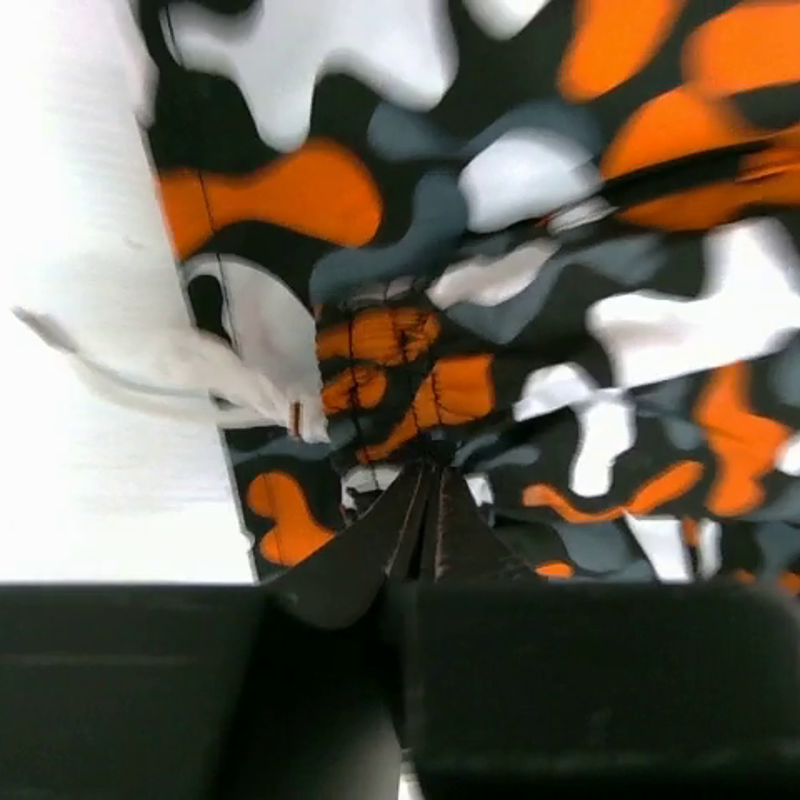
1. Question for the scene: gripper goes 3 in ahead in its facing direction — is the white drawstring still beyond it?
A) Yes B) No
B
2. If the gripper were to line up with the white drawstring, would it shift left or right?
A) left B) right
A
